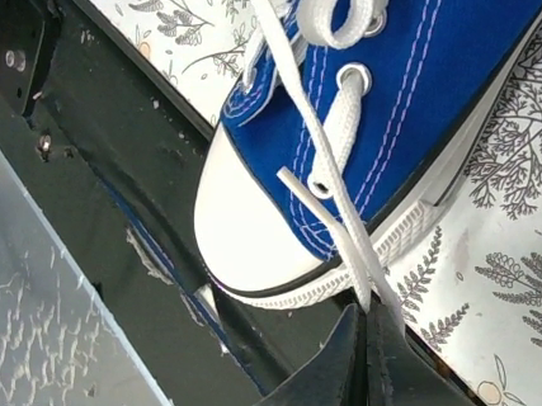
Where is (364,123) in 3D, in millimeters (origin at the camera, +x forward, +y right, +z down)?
(150, 26, -22)

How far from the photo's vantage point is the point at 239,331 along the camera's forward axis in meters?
0.26

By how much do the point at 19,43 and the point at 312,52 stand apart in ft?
0.96

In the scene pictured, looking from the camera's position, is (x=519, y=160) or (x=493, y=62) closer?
(x=493, y=62)

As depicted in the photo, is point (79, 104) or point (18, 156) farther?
point (18, 156)

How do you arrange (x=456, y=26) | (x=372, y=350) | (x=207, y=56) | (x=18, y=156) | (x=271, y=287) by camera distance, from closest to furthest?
(x=372, y=350) < (x=456, y=26) < (x=271, y=287) < (x=207, y=56) < (x=18, y=156)

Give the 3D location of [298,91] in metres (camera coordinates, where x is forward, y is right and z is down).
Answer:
(0.142, 0.008, -0.028)

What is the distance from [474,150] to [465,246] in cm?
3.2

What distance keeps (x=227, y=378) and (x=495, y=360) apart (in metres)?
0.14

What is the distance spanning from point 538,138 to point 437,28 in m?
0.05

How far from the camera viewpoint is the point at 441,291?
18.4cm

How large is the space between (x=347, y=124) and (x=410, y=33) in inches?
1.10

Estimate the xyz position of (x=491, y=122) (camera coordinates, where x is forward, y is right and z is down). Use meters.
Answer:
(0.170, 0.071, -0.026)

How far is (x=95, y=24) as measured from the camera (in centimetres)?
33.5

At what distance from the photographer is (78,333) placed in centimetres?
36.1

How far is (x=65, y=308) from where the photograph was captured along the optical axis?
0.37 meters

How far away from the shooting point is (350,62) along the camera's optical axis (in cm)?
14.4

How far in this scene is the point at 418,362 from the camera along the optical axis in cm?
9.5

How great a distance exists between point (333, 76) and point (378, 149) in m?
0.02

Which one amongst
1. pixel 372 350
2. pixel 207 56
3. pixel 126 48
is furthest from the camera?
pixel 126 48

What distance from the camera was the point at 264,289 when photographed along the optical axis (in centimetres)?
19.4

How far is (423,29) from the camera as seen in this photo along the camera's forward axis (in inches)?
5.27

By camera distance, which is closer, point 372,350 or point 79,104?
point 372,350
